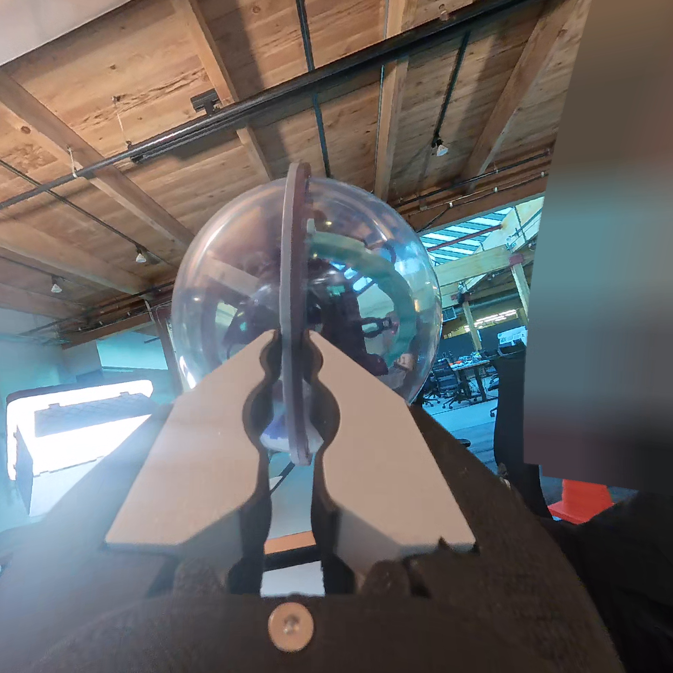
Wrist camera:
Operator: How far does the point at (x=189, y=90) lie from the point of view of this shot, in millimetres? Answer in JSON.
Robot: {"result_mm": 2812}
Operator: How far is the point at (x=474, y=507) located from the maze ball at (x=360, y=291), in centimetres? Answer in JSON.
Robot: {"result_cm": 10.3}
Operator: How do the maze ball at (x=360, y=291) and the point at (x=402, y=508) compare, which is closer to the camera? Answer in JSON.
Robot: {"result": "point at (x=402, y=508)"}
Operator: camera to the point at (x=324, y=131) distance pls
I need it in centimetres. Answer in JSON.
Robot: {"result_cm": 381.4}
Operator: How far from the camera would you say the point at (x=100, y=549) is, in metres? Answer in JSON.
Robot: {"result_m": 0.056}
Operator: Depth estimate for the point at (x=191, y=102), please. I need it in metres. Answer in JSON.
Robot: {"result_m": 2.921}
